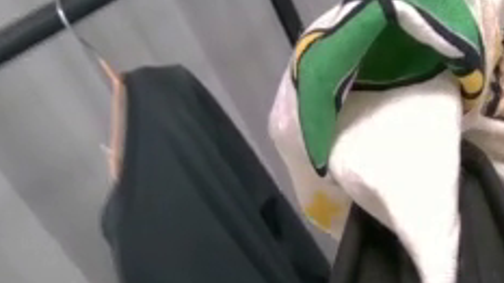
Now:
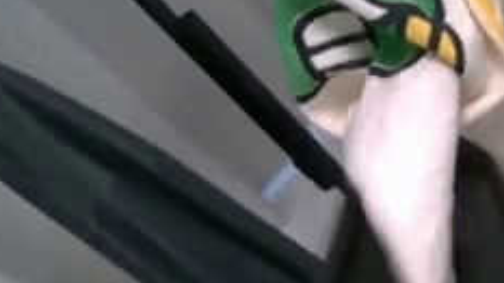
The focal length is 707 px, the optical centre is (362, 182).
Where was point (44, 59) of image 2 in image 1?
hidden
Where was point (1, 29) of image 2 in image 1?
hidden
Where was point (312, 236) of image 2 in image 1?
out of view
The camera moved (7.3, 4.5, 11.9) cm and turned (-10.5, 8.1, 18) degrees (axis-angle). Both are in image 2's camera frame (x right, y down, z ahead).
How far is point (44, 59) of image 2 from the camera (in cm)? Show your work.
In image 1: hidden, so can't triangulate
Depth by eye ~ 115.8 cm
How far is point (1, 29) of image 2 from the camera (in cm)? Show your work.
In image 1: hidden, so can't triangulate
Depth by eye ~ 110.0 cm
